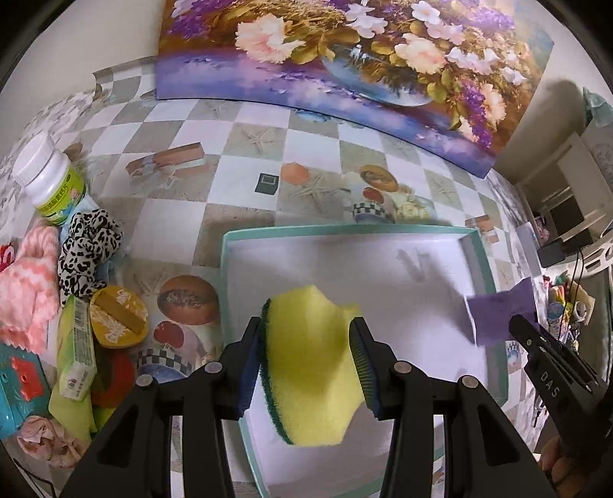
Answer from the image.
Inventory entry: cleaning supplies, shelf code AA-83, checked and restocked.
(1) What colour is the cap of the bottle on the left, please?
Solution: The bottle's cap is white.
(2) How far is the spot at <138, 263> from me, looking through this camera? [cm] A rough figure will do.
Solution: About 17 centimeters.
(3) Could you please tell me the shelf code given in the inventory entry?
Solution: AA-83
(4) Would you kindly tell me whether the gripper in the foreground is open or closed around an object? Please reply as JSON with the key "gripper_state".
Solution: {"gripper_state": "closed around an object"}
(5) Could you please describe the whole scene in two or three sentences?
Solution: A table with a checked, patterned covering holds a shallow white tray with a pale green rim, and black gripper fingers are around a sponge over the tray. Various small items, including cloths and a white-capped bottle, are gathered on the left. A painting of flowers stands at the back, and a second black gripper on the right holds something purple.
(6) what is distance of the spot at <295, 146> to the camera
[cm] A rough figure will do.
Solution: About 25 centimeters.
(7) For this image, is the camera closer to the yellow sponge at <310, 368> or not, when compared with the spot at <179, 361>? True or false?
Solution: True.
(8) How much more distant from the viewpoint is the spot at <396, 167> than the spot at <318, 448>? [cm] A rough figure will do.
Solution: About 13 centimeters.
